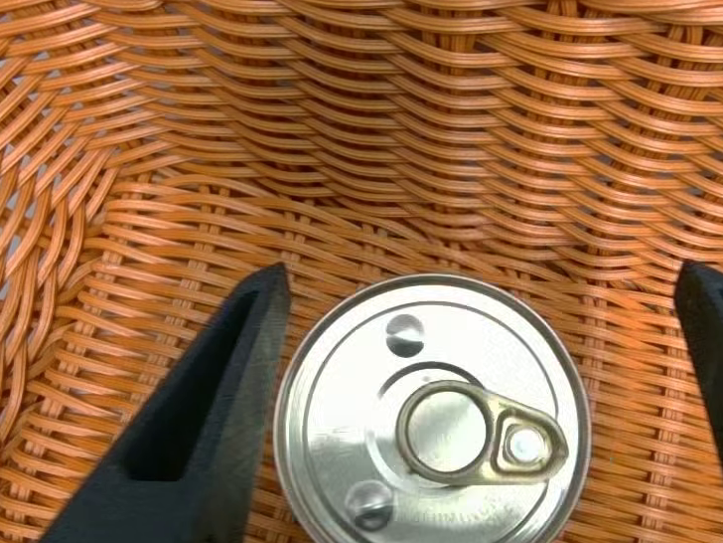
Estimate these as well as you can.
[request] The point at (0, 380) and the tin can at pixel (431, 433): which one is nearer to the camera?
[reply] the tin can at pixel (431, 433)
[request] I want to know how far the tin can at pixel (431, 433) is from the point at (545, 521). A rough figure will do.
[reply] 31 millimeters
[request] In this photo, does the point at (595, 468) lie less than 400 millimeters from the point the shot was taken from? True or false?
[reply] true
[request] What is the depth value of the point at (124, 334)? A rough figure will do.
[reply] 187 millimeters
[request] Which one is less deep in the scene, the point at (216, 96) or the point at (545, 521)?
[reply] the point at (545, 521)
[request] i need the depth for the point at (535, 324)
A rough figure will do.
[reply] 140 millimeters
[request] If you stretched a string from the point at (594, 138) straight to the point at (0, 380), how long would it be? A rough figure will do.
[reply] 162 millimeters
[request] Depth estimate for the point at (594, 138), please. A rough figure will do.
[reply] 146 millimeters
